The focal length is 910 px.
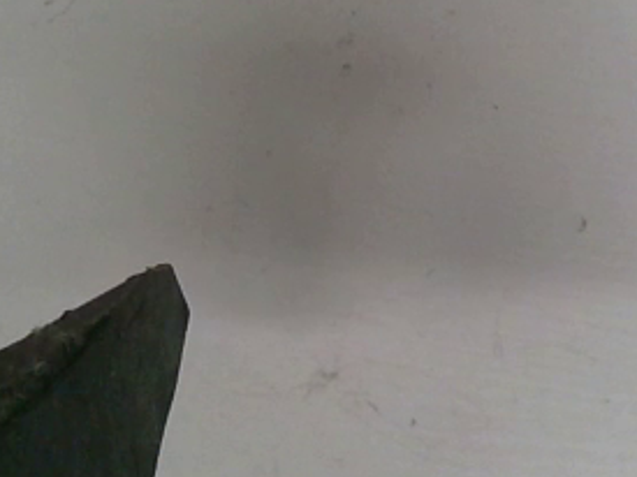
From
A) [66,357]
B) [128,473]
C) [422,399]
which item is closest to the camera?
[66,357]

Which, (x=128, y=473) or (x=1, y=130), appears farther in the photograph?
(x=1, y=130)

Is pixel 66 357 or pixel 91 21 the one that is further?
pixel 91 21

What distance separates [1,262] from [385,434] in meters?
0.114

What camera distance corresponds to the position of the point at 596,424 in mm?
246

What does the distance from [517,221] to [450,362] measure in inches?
1.71

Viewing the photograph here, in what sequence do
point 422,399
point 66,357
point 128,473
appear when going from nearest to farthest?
point 66,357, point 128,473, point 422,399

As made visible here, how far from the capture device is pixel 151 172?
25.8cm

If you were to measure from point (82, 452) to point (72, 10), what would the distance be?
18.6 cm

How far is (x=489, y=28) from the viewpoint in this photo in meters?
0.260

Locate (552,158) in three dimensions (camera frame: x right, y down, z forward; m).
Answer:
(0.067, -0.023, 0.255)

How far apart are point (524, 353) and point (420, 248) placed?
0.132 ft

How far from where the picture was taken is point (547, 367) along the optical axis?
24.8 cm

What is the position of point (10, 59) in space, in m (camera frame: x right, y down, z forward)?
(-0.088, -0.052, 0.263)

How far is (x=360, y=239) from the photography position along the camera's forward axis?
254 millimetres

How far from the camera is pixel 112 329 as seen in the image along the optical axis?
0.386 feet

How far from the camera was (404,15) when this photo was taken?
0.261 metres

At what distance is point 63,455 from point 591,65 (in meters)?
0.202

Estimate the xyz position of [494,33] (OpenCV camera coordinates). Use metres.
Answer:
(0.052, -0.060, 0.259)

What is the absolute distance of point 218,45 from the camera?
0.858ft

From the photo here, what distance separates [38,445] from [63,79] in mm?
184

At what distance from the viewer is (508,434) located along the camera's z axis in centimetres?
24.6
